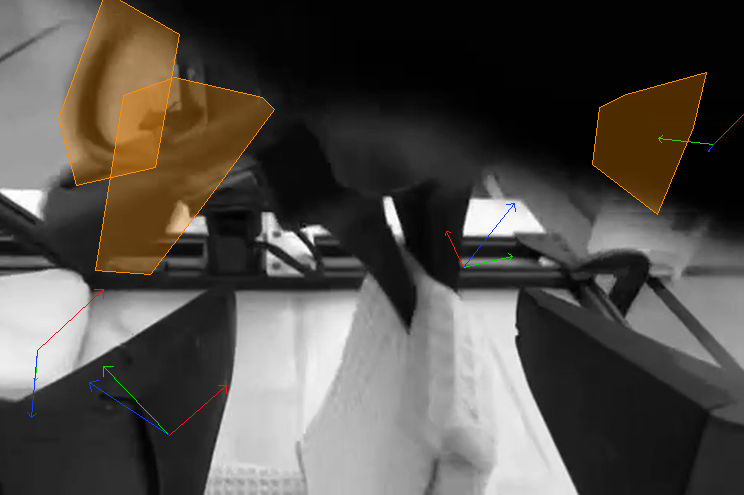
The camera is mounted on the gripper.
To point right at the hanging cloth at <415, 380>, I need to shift thirteen millimetres right and thirty-six millimetres down.
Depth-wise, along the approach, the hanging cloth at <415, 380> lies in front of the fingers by twenty-two millimetres.
